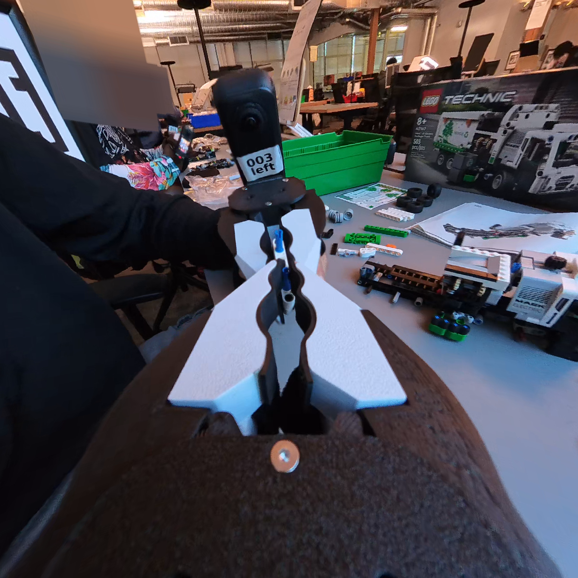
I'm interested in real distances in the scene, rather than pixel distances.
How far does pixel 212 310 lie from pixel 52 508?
0.31 meters

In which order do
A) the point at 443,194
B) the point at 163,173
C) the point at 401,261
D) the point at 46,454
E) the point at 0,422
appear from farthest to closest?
the point at 163,173
the point at 443,194
the point at 401,261
the point at 46,454
the point at 0,422

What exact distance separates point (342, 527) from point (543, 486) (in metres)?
0.20

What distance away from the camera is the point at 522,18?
4.46 meters

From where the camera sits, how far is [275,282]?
11.9 centimetres

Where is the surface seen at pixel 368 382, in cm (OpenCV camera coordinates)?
(2.2, 2.6, 6.8)

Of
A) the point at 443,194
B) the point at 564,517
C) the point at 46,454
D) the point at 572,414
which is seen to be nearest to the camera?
the point at 564,517

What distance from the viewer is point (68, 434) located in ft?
0.84

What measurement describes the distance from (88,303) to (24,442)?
15.0cm

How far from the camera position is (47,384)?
9.87 inches

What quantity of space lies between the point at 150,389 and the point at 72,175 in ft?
1.26

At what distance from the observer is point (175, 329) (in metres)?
0.45

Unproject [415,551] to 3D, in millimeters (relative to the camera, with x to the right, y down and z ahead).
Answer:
(20, 41, 38)

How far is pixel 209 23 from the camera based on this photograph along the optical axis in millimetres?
4933

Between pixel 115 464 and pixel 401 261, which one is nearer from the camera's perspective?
pixel 115 464

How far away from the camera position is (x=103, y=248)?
0.36m

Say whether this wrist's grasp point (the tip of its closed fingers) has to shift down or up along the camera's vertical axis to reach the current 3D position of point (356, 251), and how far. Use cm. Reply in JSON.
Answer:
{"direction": "up", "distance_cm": 4.2}

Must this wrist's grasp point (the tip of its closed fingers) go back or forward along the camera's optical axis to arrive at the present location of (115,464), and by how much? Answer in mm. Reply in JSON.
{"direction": "back", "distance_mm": 101}

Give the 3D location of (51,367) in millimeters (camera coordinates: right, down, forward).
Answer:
(-251, 83, 256)

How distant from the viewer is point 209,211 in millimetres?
359

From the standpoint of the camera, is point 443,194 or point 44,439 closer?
point 44,439

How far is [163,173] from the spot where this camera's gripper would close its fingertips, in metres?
0.90

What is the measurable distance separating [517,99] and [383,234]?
1.045ft

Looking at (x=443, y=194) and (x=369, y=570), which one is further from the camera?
(x=443, y=194)

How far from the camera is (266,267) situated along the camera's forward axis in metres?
0.12

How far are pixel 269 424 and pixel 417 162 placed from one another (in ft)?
2.15

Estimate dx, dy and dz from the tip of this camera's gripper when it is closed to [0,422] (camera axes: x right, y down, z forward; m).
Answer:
(-0.257, 0.134, 0.064)
